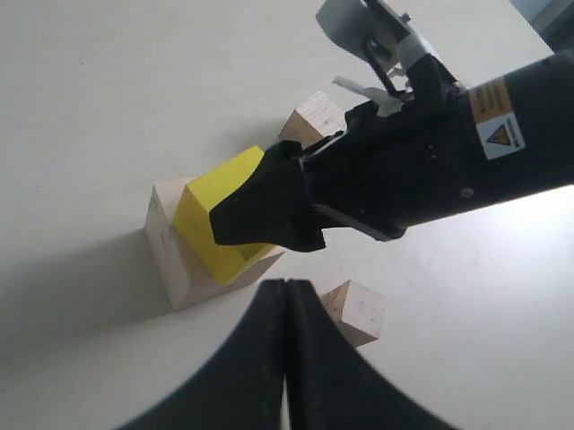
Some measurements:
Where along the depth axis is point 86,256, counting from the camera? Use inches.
About 14.3 in.
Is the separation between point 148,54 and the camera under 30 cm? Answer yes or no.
No.
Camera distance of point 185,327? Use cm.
About 36.4 cm.
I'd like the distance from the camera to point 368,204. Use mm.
About 212 mm.
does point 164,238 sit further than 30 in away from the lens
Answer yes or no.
No.
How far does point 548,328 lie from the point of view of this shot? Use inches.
About 19.7 in.
